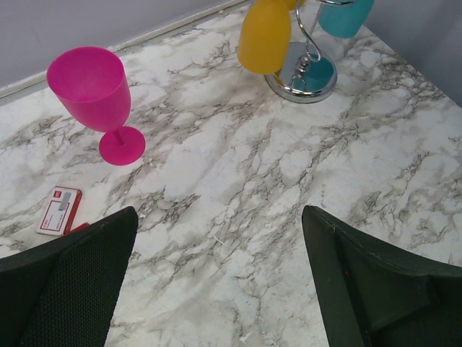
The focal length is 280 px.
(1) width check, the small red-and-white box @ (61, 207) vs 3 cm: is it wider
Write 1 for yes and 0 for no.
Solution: 1
